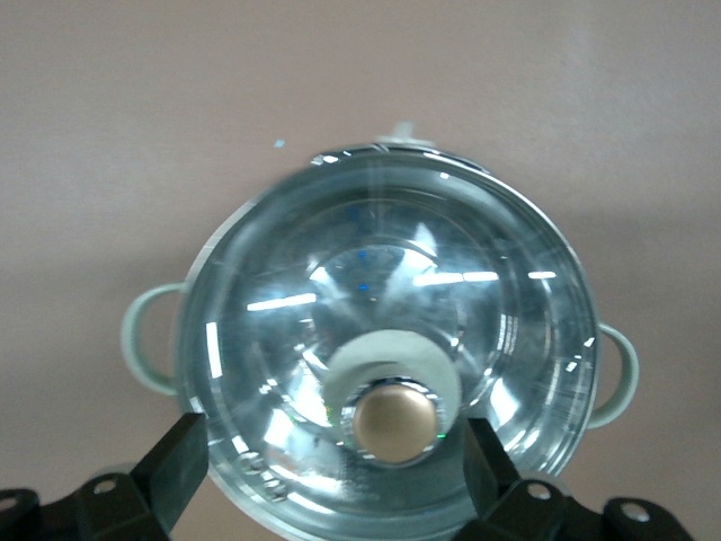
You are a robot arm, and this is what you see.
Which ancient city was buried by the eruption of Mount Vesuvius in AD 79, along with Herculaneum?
Pompeii
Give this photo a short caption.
Glass-lidded pot seen from above
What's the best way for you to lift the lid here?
Grip the knob and lift gently
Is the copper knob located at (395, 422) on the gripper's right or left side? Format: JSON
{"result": "right"}
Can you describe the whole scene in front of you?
I'm looking down at a round pot with a clear glass lid, standing on a plain brownish surface. The lid has a round knob, and there's a pale loop handle on either side of the pot. My two dark gripper fingers reach in from the bottom of the view, and bright lights reflect off the glass.
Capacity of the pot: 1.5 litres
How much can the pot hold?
1.5 litres
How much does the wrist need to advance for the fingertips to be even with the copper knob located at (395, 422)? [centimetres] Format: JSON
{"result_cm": 2.5}
